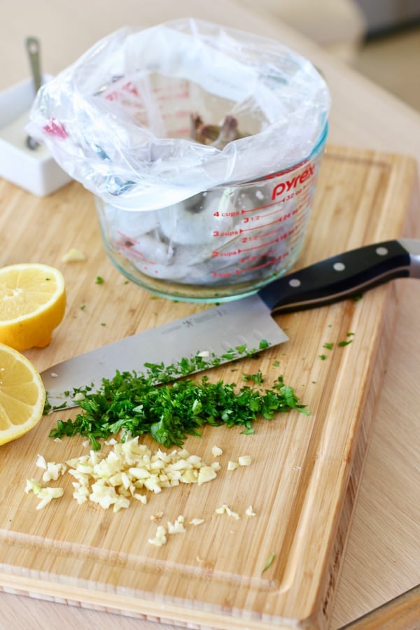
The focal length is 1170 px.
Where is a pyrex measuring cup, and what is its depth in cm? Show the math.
Position in the image: (215, 234)
Endpoints: (115, 264), (310, 207)
Size in pixels = √((310 − 115)² + (264 − 207)²) = 203 px
Physical size ≈ 13.6 cm
Depth = focal length × physical size ÷ size in pixels = 1170 × 13.6 ÷ 203 = 78.4 cm
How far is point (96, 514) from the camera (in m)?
0.685
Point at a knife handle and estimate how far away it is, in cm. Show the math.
Position in the image: (338, 277)
Endpoints: (264, 301), (409, 255)
Size in pixels = √((409 − 264)² + (301 − 255)²) = 152 px
Physical size ≈ 10.4 cm
Depth = focal length × physical size ÷ size in pixels = 1170 × 10.4 ÷ 152 = 80.1 cm
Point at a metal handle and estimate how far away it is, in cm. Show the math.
Position in the image: (34, 60)
Endpoints: (31, 37), (36, 93)
Size in pixels = √((36 − 31)² + (93 − 37)²) = 56 px
Physical size ≈ 4.4 cm
Depth = focal length × physical size ÷ size in pixels = 1170 × 4.4 ÷ 56 = 91.9 cm
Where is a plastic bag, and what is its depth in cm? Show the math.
Position in the image: (159, 107)
Endpoints: (26, 128), (329, 94)
Size in pixels = √((329 − 26)² + (128 − 94)²) = 305 px
Physical size ≈ 21.0 cm
Depth = focal length × physical size ÷ size in pixels = 1170 × 21.0 ÷ 305 = 80.6 cm
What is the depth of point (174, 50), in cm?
84.4
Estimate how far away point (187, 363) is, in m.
0.752
